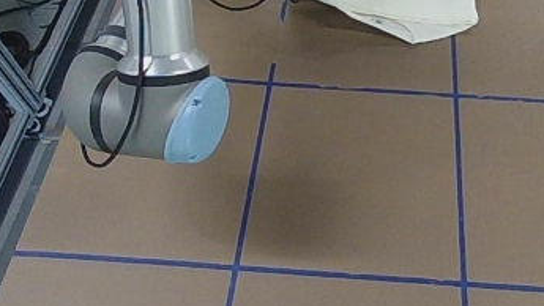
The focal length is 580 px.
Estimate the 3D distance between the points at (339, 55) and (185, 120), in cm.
62.5
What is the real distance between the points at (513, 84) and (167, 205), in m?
0.752
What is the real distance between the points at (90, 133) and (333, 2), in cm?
69.2
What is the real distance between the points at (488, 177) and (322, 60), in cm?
43.9
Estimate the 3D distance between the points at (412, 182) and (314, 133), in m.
0.222
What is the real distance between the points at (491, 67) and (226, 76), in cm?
58.0
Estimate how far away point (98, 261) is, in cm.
103.0
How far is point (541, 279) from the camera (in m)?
1.012
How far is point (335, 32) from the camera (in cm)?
134.2
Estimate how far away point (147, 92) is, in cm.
71.3
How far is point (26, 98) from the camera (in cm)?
202.9
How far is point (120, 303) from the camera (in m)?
0.987
